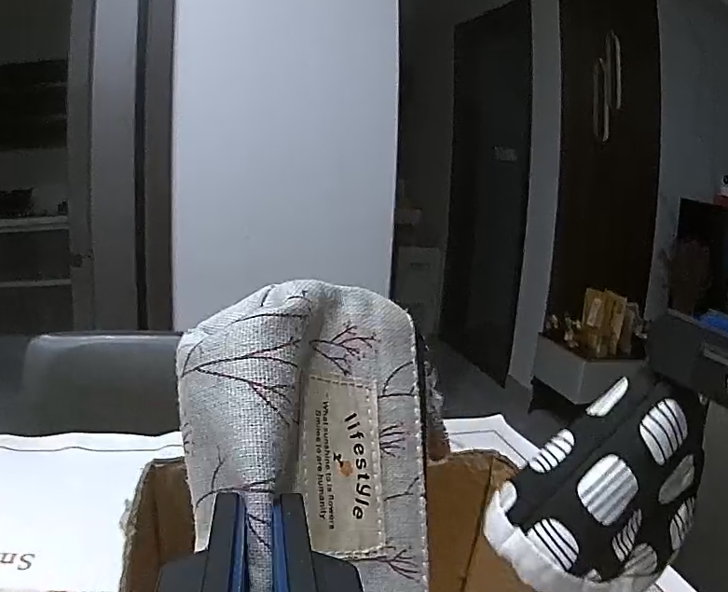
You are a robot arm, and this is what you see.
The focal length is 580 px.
Checking: how far is the spot at pixel <504, 44> from my camera right now? In feet, please. Leave out the unit.
9.6
Say whether the spot at pixel <282, 434> is located less than 1ft from the camera that shot this. Reply YES or NO.
YES
How far is the spot at pixel <360, 488> from where the picture was taken? In feet, please. Leave out the unit.
0.5
More than 4ft between the camera and the spot at pixel <497, 75>? Reply YES or NO.
YES
does the spot at pixel <260, 15> exceed 2.6ft in distance from the camera
Reply YES or NO.
YES
